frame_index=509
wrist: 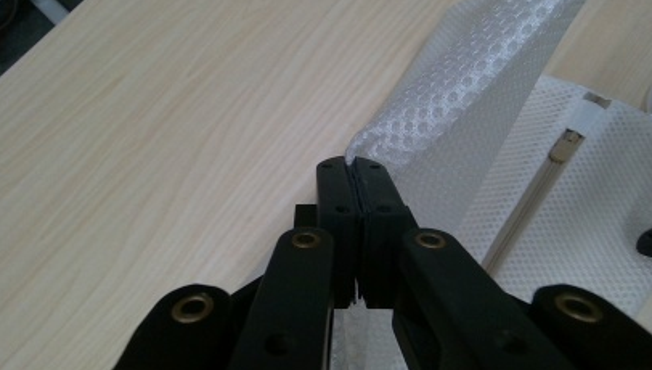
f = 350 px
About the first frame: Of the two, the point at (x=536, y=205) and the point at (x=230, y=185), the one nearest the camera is the point at (x=536, y=205).
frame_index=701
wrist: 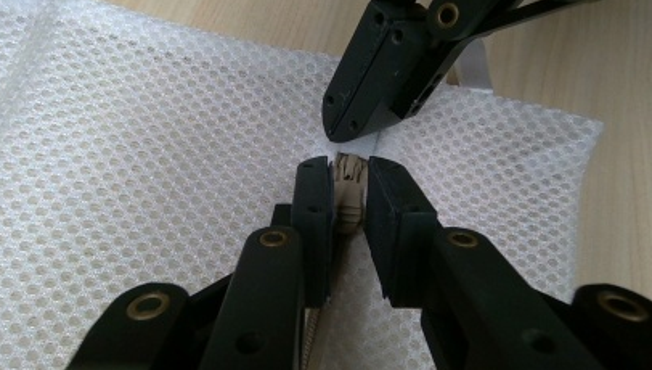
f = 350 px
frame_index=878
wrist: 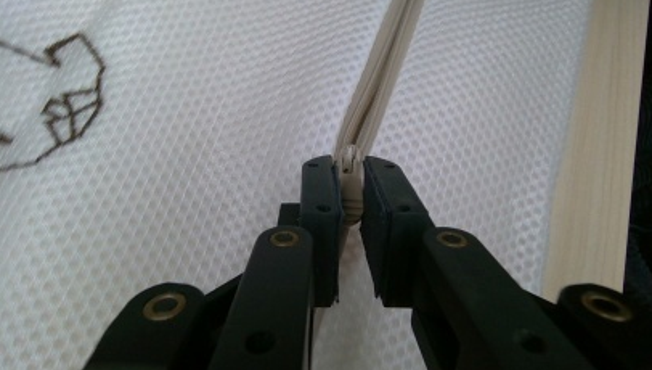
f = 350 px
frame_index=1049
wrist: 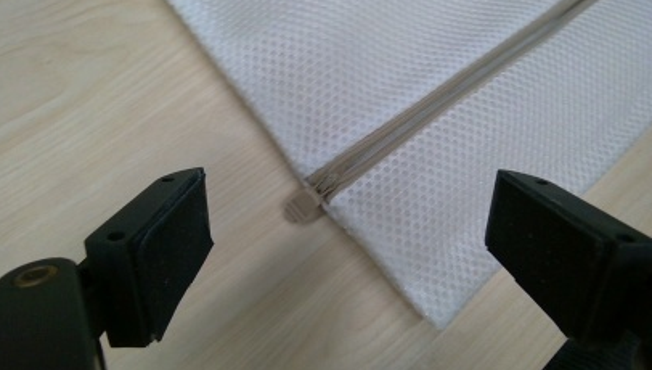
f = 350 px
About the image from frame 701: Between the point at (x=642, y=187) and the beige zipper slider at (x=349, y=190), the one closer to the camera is the beige zipper slider at (x=349, y=190).
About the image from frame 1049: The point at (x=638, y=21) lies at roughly 0.209 m from the camera.
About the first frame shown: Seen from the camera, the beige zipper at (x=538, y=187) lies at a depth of 0.229 m.
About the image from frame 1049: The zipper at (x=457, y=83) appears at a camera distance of 0.182 m.
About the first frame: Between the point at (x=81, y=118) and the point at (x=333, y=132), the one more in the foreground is the point at (x=333, y=132).
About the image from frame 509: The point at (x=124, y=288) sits 0.252 m from the camera.
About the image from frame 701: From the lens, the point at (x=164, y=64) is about 0.123 m away.
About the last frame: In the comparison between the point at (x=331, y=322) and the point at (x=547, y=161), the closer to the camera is the point at (x=331, y=322).
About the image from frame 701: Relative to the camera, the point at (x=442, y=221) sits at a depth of 0.115 m.
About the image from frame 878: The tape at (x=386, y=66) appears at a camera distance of 0.146 m.
